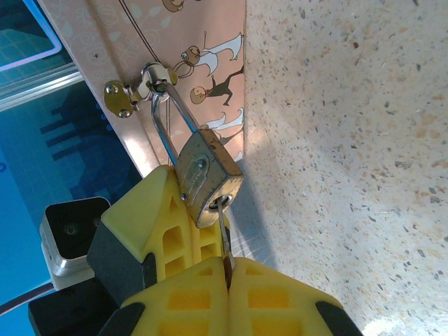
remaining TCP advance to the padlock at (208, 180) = 0.8 inches
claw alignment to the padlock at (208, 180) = Left 0.3 inches, up 1.0 inches
